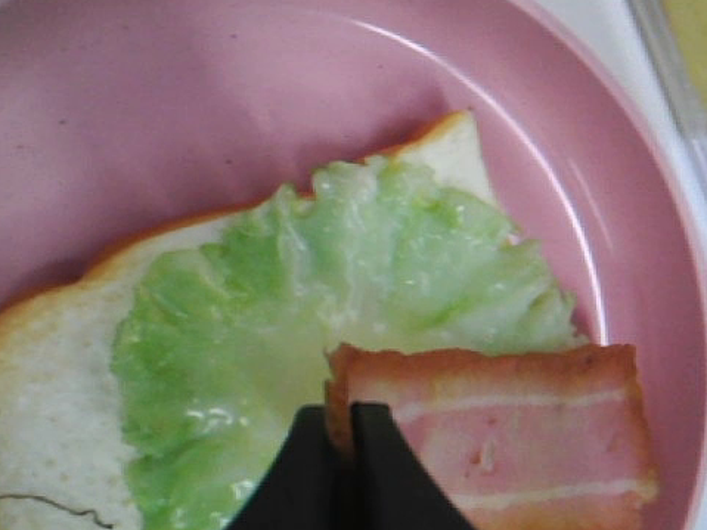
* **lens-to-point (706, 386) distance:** 0.196 m.
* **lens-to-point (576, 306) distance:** 0.206 m.
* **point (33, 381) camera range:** 0.146 m.
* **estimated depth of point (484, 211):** 0.174 m.
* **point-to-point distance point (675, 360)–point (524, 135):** 0.074 m.
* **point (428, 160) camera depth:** 0.171 m.
